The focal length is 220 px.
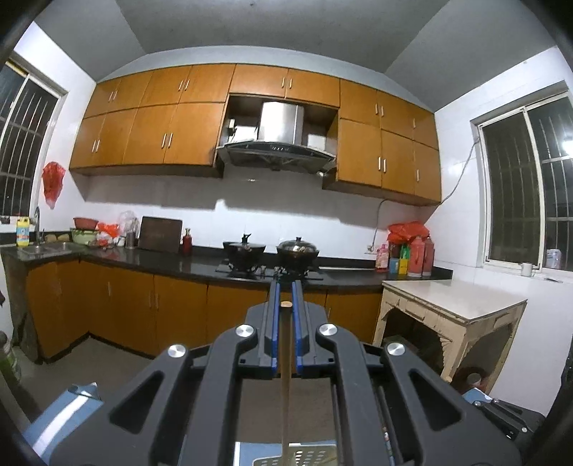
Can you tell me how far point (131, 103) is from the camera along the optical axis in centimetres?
132.8

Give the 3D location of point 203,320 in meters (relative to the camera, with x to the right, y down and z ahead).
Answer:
(-0.525, 0.554, 1.266)

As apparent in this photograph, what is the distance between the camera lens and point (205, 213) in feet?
5.91

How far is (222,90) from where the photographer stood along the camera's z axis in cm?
142.3

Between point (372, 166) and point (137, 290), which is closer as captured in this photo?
point (137, 290)

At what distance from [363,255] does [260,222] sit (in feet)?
3.24

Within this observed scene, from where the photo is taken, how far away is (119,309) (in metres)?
1.19

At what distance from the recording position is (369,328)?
54.66 inches

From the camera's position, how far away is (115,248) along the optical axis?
1507 mm

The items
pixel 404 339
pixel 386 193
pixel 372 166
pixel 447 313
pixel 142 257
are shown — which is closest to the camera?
pixel 447 313

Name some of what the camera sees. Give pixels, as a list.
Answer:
- perforated holder [308,454]
- long round wooden utensil handle [285,358]

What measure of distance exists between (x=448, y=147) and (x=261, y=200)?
6.092ft

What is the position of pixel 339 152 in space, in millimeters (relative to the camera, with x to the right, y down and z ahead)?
(405, -612, 1546)

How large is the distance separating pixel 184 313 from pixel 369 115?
6.746 feet

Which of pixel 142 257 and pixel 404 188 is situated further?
pixel 404 188

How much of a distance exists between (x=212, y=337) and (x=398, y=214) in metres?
1.98

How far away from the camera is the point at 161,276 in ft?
4.01

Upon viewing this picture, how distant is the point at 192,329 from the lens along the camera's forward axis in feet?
4.13
